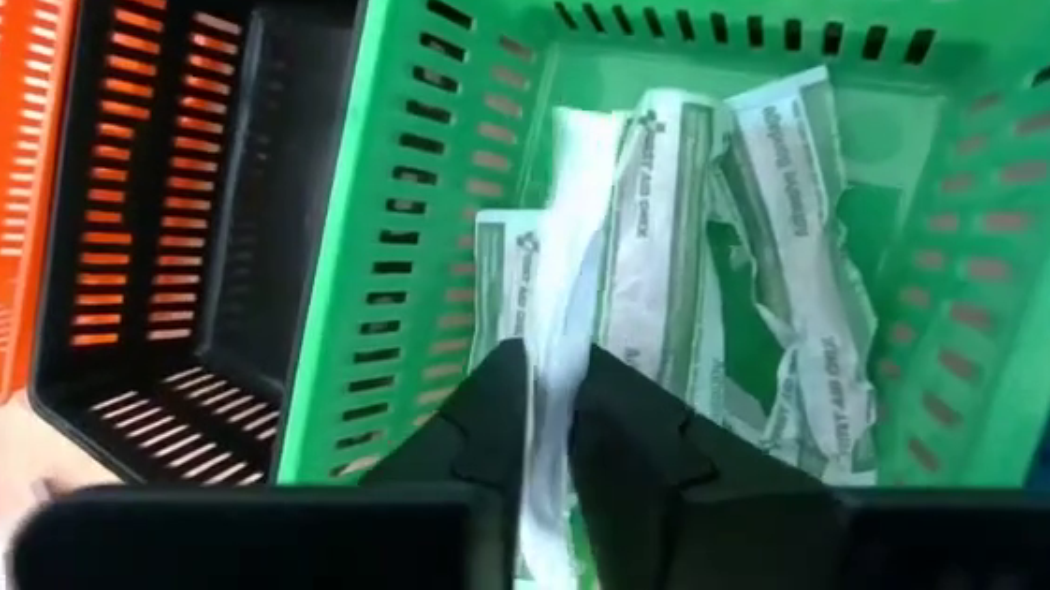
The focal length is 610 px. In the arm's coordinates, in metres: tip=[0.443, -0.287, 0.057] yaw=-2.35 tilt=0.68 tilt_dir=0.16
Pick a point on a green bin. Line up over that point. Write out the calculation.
Green bin: pixel (541, 12)
Spot straight below the gripper: (624, 337)
Error right in the picture ≈ -0.013 m
Error up in the picture ≈ 0.074 m
Picture right, in the arm's axes = (cos(yaw), sin(yaw)) = (cos(-2.35), sin(-2.35)) = (-0.703, -0.711)
Picture up, in the arm's axes = (-sin(yaw), cos(yaw)) = (0.711, -0.703)
Move = error right × picture right + error up × picture up = -0.013 × (-0.703, -0.711) + 0.074 × (0.711, -0.703) = (0.062, -0.043) m
New position = tip + move = (0.443, -0.287) + (0.062, -0.043) = (0.505, -0.330) m
Distance to move = √(0.062² + (-0.043)²) = 0.075 m
Lined up before moving (within 0.02 m)? 0.075 ≥ 0.02, so no
